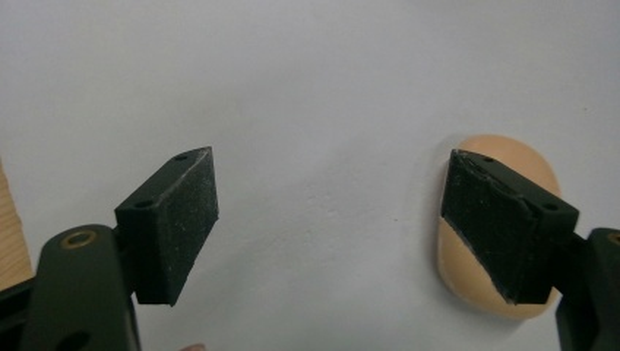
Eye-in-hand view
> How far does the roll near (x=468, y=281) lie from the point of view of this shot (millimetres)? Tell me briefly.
The roll near (x=468, y=281) appears at a camera distance of 137 mm.
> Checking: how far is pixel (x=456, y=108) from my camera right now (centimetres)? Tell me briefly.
The range from the camera to pixel (x=456, y=108) is 20.0 cm.
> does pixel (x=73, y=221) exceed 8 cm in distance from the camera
yes
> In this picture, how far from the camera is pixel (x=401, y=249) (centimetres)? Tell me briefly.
From the viewpoint of this photo, pixel (x=401, y=249) is 15.8 cm away.
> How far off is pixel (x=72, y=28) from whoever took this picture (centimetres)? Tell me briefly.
Pixel (x=72, y=28) sits 18.9 cm from the camera.
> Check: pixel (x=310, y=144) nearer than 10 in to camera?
yes
